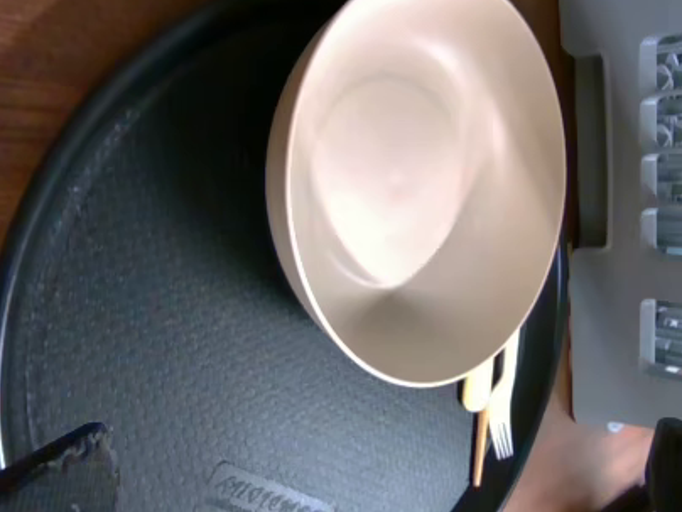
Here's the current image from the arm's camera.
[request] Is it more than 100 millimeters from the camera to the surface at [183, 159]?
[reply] yes
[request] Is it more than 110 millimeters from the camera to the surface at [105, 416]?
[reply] yes
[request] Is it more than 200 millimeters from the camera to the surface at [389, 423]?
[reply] yes
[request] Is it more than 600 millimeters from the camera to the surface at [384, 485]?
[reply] no
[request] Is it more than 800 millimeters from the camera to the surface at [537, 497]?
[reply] no
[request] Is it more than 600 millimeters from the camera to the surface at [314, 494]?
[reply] no
